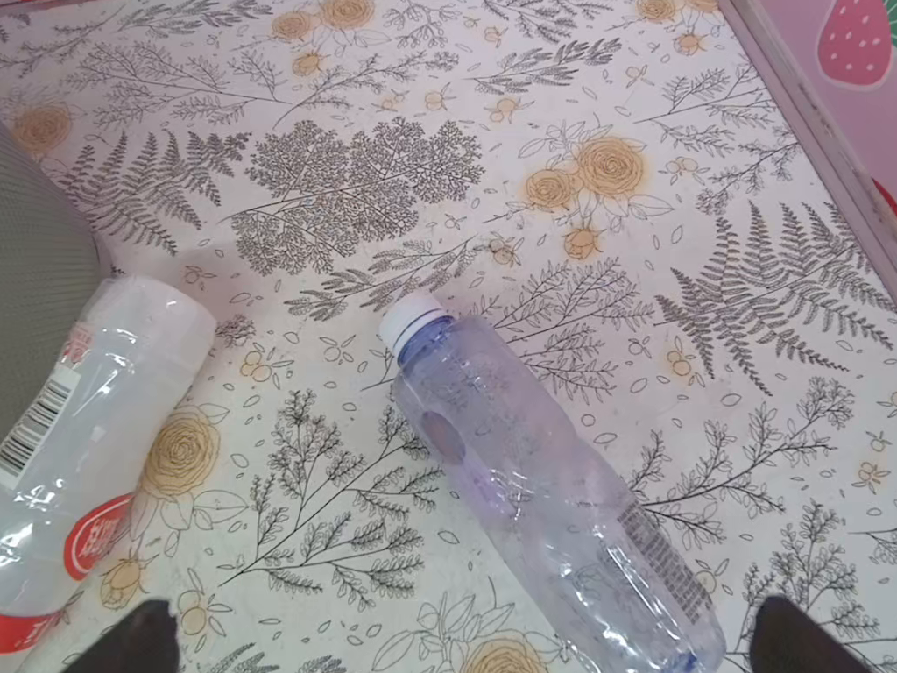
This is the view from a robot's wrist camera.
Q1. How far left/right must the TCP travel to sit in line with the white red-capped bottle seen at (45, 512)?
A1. left by 6.4 inches

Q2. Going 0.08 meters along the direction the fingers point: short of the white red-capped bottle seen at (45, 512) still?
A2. yes

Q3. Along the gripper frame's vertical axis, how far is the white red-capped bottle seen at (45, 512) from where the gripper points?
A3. down by 3.4 inches

